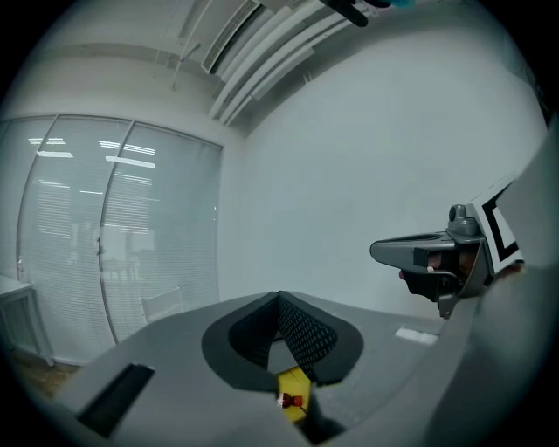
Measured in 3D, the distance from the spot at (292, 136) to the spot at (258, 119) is 86.6 cm.
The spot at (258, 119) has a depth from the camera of 145.2 cm.
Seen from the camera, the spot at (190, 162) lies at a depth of 115.9 cm.
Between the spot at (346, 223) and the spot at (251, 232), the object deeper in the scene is the spot at (251, 232).
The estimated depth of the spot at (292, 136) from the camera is 99.3 cm.
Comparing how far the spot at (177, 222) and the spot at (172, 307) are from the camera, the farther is the spot at (177, 222).
